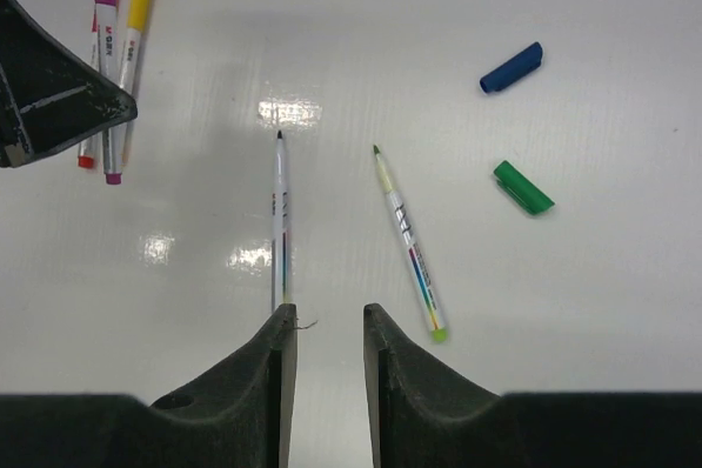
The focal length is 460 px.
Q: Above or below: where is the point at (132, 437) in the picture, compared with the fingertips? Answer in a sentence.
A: In the picture, the point at (132, 437) is below the fingertips.
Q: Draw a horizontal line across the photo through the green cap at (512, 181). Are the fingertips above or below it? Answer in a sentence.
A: In the photo, the fingertips are below the green cap at (512, 181).
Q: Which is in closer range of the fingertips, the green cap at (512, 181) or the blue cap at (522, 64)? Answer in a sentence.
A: The green cap is closer.
